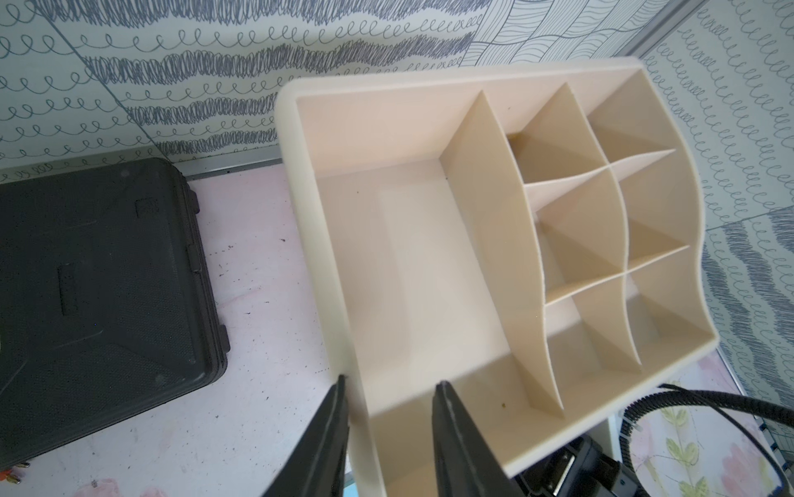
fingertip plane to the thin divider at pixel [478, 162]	100 millimetres
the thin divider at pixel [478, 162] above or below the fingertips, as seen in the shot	above
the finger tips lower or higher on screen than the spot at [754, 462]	higher
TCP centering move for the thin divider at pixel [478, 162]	50 millimetres to the right, then 53 millimetres up
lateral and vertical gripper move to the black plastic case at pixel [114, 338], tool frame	244 millimetres to the left, then 94 millimetres down
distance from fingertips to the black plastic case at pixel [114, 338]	288 millimetres
